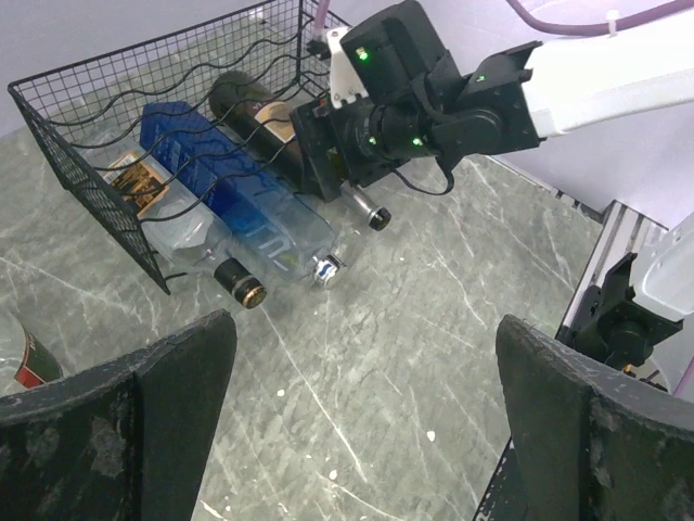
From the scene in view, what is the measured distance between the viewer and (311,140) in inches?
18.54

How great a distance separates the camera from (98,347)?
1.582 feet

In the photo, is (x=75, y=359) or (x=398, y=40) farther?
(x=75, y=359)

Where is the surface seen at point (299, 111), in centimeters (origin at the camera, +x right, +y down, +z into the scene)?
(-4.5, -14.4, 45.9)

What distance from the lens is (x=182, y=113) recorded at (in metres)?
0.569

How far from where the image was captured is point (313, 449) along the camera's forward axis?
0.453 meters

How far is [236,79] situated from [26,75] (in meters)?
0.250

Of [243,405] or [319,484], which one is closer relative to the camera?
[319,484]

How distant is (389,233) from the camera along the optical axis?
2.006 ft

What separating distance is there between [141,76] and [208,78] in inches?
3.70

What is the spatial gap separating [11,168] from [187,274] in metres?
0.260

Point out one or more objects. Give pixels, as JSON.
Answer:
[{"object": "clear bottle", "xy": [179, 233]}, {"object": "rack", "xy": [88, 130]}]

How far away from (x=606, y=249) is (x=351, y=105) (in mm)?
437

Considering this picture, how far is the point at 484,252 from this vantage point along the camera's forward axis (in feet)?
2.022

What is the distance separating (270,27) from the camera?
2.732 ft

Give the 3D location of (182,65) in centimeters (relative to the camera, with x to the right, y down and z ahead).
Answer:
(-25.0, -29.8, 73.7)

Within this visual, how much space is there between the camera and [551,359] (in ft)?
0.331
